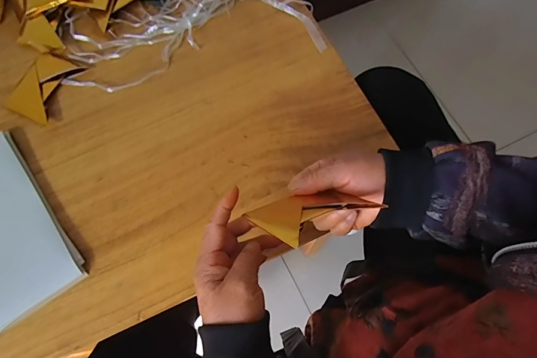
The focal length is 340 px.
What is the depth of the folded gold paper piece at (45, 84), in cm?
44.5
